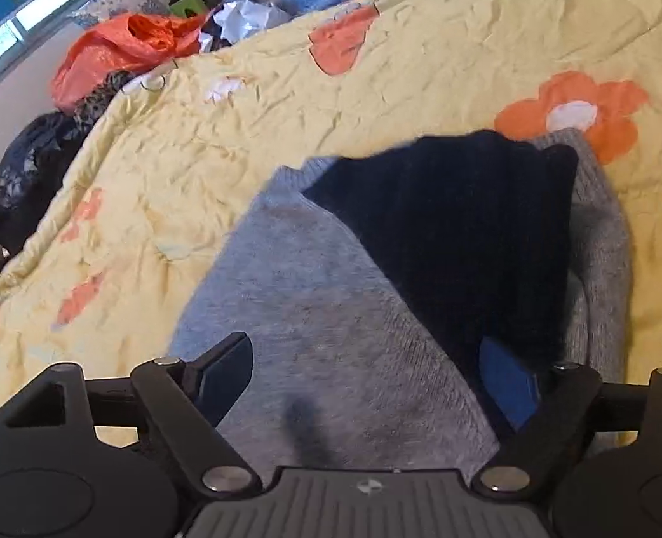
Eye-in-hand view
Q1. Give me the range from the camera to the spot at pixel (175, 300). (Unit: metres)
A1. about 0.331 m

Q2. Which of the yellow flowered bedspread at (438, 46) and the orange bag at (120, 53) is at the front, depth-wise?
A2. the yellow flowered bedspread

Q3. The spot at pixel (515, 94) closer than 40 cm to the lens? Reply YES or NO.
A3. YES

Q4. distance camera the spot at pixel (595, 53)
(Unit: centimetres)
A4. about 26.2 cm

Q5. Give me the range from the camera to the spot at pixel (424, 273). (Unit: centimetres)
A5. about 17.8 cm

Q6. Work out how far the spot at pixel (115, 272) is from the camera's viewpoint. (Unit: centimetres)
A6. about 40.4 cm

